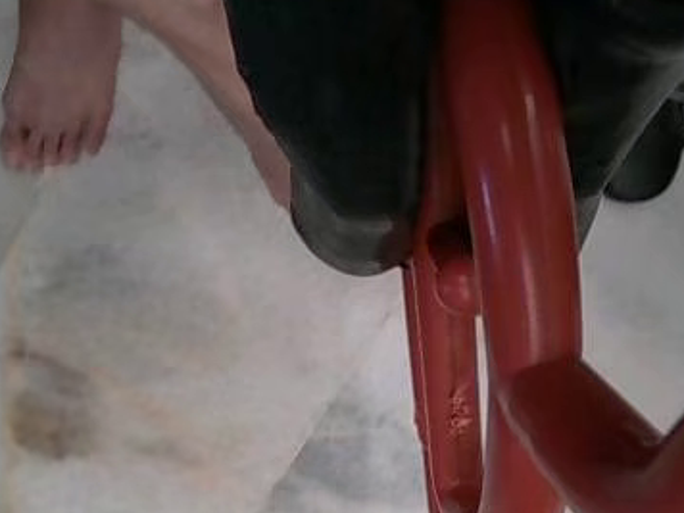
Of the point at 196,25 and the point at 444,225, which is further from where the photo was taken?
the point at 196,25

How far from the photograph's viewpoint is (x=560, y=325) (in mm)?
63

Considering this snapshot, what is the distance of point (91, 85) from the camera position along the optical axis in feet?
1.94

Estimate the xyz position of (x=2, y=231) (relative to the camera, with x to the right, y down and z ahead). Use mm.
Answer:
(-307, -22, 695)

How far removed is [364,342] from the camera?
63.3 cm

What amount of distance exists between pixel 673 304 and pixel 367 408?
0.832ft

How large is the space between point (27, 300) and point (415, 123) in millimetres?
697

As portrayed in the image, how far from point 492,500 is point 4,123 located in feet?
2.08

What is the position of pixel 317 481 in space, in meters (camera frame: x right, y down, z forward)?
(-0.020, 0.193, 0.639)

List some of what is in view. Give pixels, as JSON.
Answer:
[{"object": "red plastic hanger", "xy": [498, 319]}]

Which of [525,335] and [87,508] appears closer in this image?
[525,335]

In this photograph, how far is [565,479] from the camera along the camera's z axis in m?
0.06

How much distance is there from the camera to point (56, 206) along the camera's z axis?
0.68 meters

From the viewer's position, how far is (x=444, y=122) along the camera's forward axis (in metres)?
0.06

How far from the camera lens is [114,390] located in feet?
2.20

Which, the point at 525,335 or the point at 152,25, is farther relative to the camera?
the point at 152,25

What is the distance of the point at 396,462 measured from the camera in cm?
62.7

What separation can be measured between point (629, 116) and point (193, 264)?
0.62 meters
